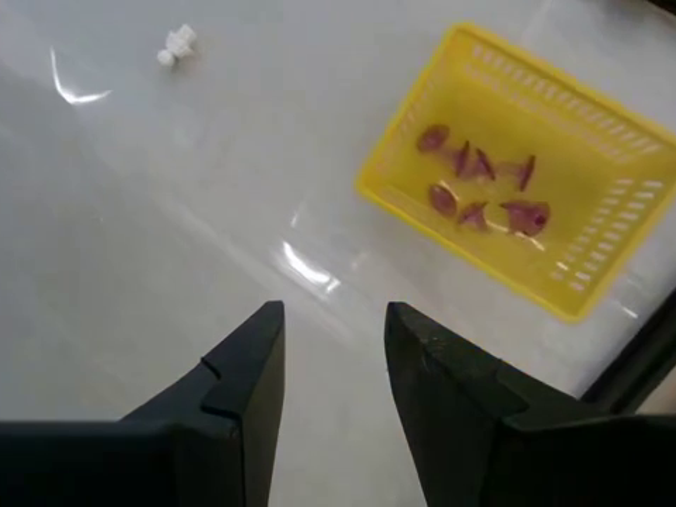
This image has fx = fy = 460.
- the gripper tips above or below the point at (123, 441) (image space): above
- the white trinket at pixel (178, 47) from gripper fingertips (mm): 303
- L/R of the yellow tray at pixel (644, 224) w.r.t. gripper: right
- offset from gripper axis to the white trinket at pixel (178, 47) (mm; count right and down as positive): [-102, -80]
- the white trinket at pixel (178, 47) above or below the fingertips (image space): above
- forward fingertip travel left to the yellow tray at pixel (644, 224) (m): 0.143
